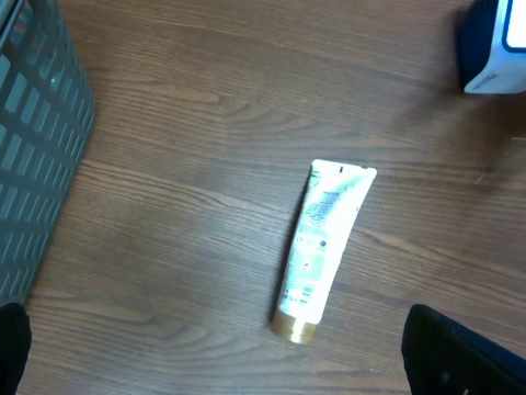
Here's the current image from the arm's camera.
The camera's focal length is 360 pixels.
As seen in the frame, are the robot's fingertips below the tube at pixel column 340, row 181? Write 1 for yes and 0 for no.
1
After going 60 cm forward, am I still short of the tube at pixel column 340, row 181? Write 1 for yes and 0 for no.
0
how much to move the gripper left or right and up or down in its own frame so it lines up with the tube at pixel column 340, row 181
right 15.3 cm; down 9.6 cm
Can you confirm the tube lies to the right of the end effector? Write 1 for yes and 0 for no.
1
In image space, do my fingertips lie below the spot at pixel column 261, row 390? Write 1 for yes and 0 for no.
0
